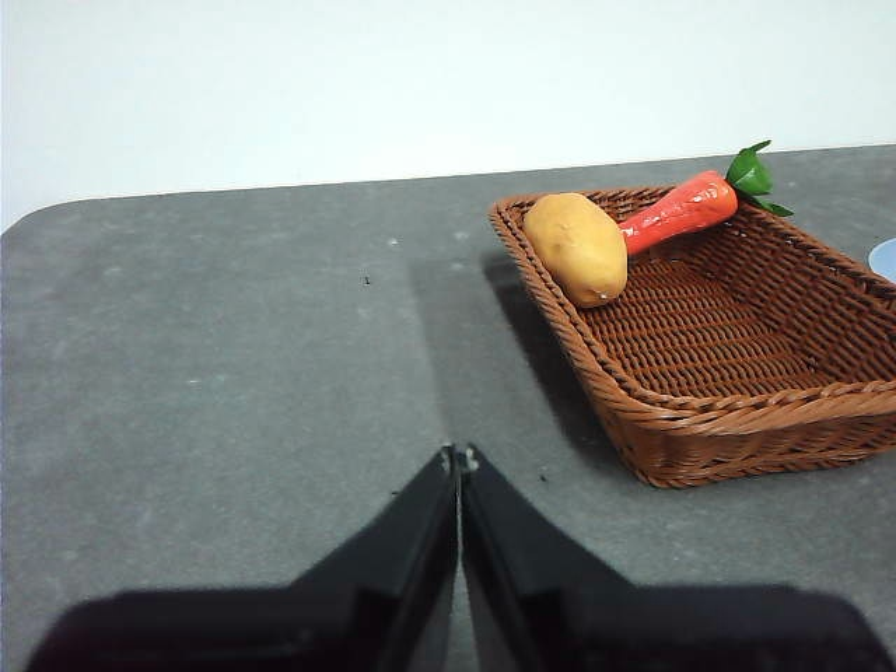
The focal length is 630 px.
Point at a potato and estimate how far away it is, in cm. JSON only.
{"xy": [577, 238], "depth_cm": 40.6}
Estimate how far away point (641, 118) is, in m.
0.782
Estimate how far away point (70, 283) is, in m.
0.509
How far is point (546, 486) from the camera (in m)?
0.309
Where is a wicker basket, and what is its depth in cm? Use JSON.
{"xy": [742, 356], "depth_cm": 38.6}
